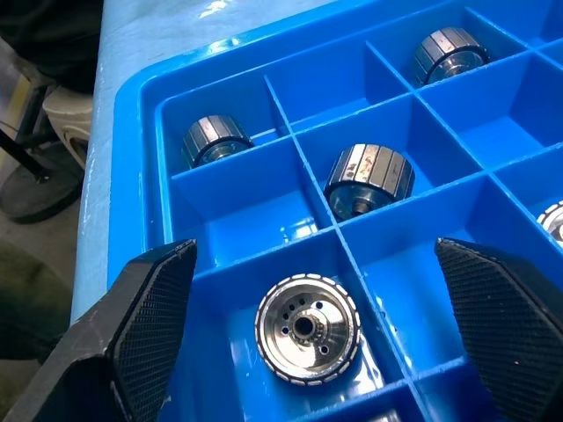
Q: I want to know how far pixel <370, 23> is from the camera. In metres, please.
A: I'd estimate 0.17 metres.
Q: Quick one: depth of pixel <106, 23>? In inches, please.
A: Its depth is about 14 inches.
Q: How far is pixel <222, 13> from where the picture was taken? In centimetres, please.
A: Close to 30 centimetres.
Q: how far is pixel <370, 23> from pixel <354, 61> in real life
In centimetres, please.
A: It comes to 2 centimetres.
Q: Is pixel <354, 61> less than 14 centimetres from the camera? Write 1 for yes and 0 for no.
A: 0
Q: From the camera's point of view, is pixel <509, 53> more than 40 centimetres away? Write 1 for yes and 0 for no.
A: 0
